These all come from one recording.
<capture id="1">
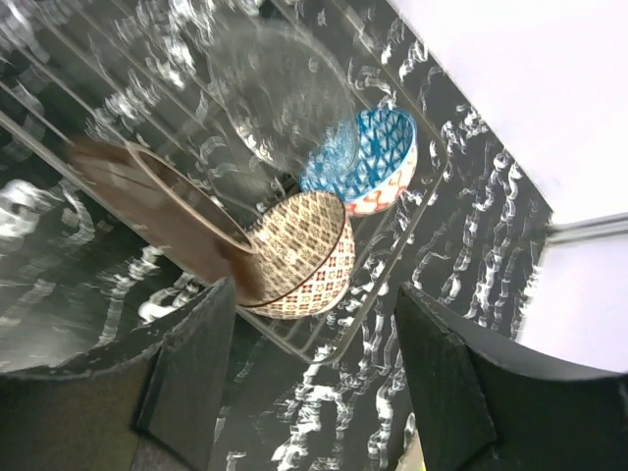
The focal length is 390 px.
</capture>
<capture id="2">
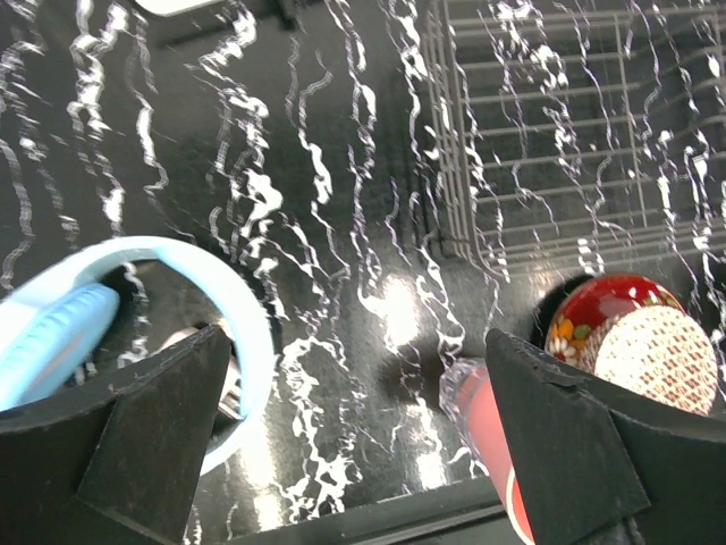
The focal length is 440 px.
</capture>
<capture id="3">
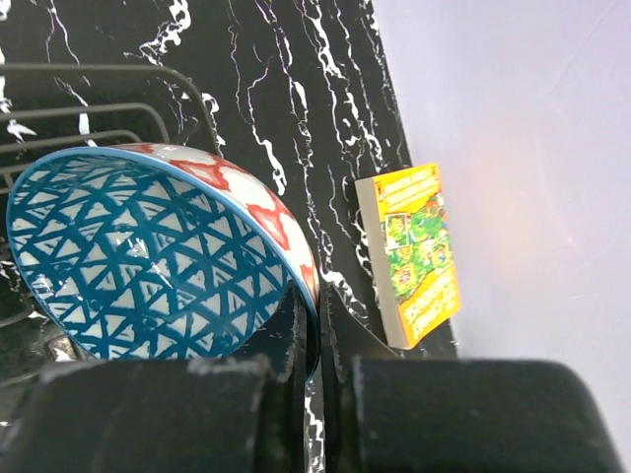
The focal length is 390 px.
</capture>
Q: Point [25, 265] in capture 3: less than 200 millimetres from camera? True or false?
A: true
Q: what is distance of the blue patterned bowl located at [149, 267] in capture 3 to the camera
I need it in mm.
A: ~169 millimetres
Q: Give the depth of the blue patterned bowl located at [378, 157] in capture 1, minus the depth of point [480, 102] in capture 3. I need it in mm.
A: -62 millimetres
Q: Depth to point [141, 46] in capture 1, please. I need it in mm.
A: ~352 millimetres
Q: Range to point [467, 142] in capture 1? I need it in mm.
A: ~584 millimetres
